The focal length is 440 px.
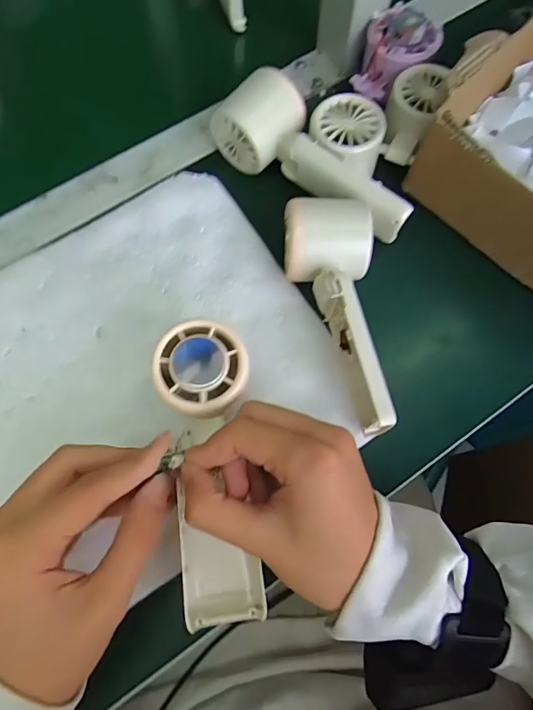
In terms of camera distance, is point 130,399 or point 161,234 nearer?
point 130,399

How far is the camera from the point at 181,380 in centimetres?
24.6

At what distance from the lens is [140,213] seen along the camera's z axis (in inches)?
13.49

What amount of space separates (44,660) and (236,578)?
96 mm

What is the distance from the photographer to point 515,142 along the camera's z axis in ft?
1.102

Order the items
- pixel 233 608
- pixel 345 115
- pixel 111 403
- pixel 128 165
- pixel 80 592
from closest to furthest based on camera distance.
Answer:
pixel 80 592 < pixel 233 608 < pixel 111 403 < pixel 345 115 < pixel 128 165

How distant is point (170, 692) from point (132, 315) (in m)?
0.294

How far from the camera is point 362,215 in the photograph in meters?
0.290

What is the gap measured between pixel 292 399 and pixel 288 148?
0.600ft

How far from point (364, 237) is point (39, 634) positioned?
10.78 inches

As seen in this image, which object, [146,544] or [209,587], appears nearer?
[146,544]

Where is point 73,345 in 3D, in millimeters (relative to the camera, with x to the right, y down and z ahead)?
(-135, -7, 308)

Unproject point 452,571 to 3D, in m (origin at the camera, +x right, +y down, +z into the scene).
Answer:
(0.093, 0.108, 0.219)

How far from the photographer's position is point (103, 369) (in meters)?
0.304

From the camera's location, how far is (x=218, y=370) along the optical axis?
9.80 inches

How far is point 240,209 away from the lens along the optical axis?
34.3cm

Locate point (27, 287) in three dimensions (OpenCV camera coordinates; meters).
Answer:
(-0.175, -0.050, 0.323)

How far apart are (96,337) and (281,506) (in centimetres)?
18.2

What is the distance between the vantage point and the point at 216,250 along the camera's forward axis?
330 millimetres

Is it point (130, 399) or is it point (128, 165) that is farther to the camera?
point (128, 165)

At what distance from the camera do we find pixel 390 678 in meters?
0.242

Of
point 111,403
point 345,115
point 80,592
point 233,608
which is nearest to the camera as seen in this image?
point 80,592

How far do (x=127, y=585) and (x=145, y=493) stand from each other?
43 millimetres
